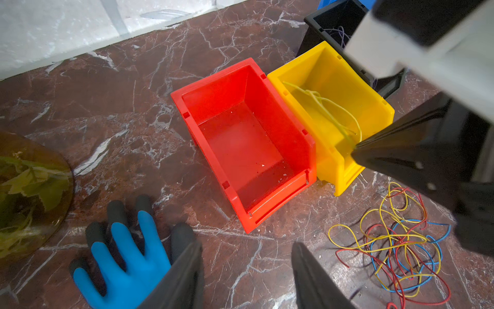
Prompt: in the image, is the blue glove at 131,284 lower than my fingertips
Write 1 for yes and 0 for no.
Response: 1.

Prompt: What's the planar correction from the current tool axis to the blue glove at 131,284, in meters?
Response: To line the gripper up with the blue glove at 131,284 in its own frame, it should move 0.126 m left and 0.117 m down.

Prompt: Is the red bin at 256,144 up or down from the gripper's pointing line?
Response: In the end effector's frame, the vertical direction toward the red bin at 256,144 is down.

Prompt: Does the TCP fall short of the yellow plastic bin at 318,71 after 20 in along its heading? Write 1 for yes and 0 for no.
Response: 0

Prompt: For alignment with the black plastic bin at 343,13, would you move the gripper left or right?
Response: Looks like right.

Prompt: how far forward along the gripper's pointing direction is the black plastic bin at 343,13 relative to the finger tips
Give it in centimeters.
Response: Roughly 34.1 cm.

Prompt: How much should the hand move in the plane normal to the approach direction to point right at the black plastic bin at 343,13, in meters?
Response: The gripper should go 0.185 m right and 0.162 m up.

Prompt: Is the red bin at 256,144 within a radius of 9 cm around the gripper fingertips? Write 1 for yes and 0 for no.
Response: 0

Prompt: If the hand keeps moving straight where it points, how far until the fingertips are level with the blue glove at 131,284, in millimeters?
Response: Roughly 46 mm ahead of the tips.

